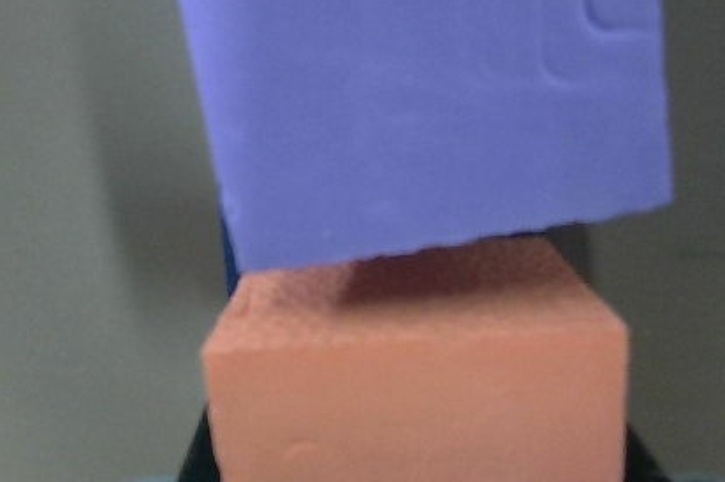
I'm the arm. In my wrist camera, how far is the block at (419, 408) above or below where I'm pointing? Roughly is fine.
Nudge it 24 millimetres up.
